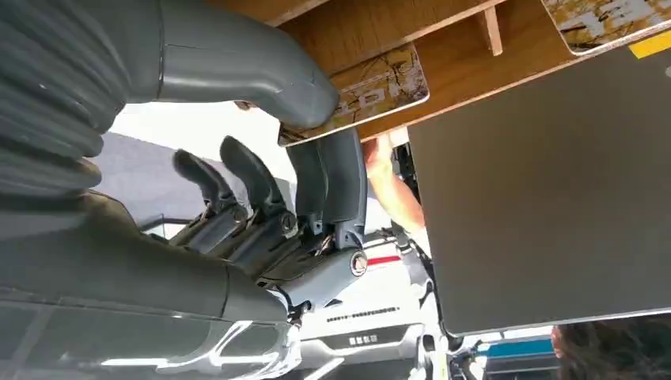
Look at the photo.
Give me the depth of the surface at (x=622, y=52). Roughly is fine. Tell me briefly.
Roughly 21 cm from the viewpoint.
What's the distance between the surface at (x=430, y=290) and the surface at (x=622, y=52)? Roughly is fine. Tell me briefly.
Around 172 cm, point to point.
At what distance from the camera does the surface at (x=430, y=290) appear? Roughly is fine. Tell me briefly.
179 cm from the camera.
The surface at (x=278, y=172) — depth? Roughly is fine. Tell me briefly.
It's 59 cm away.
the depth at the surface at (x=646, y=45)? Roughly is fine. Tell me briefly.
21 cm or so.
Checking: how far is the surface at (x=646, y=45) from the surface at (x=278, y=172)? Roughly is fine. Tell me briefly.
Estimated: 48 cm.
